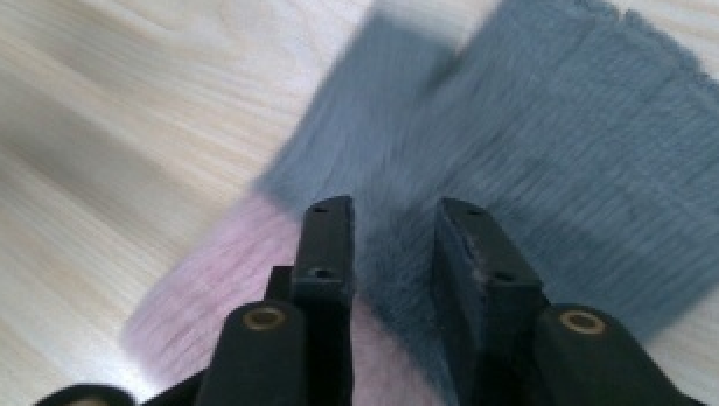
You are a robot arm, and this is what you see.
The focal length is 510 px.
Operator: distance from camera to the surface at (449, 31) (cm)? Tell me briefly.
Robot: The camera is separated from the surface at (449, 31) by 17cm.
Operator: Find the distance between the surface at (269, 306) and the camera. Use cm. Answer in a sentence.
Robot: The range from the camera to the surface at (269, 306) is 7cm.
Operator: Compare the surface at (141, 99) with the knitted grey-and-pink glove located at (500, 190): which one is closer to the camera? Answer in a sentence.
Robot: Looking at the surface at (141, 99) and the knitted grey-and-pink glove located at (500, 190), what sits nearer the lens is the knitted grey-and-pink glove located at (500, 190).
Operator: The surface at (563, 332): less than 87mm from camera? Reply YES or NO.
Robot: YES
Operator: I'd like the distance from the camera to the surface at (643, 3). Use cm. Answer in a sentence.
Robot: The range from the camera to the surface at (643, 3) is 15cm.
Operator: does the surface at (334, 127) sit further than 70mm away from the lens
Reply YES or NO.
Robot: YES
